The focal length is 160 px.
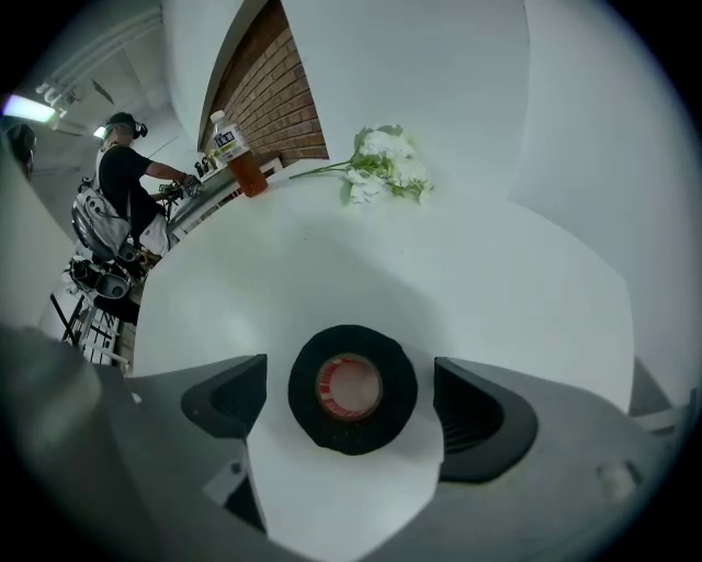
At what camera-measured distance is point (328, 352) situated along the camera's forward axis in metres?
0.088

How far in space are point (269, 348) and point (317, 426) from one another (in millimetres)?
89

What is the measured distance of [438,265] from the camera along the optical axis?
15.2cm

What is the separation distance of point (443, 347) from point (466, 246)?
0.373 ft

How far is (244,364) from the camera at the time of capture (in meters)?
0.069

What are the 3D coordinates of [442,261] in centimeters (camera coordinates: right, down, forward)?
(9.1, -1.8, 15.4)

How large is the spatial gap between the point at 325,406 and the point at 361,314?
0.257ft

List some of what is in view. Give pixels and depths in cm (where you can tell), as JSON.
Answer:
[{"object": "person", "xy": [120, 187]}, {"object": "white table", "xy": [329, 263], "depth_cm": 18.0}]

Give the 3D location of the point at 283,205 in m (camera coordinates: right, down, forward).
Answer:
(-0.131, -0.142, 0.290)

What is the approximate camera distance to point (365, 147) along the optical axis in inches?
8.01

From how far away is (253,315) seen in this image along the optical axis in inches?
6.31

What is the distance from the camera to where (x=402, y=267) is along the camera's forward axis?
160 mm

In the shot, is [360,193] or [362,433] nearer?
[362,433]

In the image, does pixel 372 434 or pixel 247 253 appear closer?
pixel 372 434

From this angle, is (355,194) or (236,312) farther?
(355,194)

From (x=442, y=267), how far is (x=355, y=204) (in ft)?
0.524

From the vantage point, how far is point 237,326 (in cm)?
15.6

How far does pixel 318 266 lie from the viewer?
18.2cm
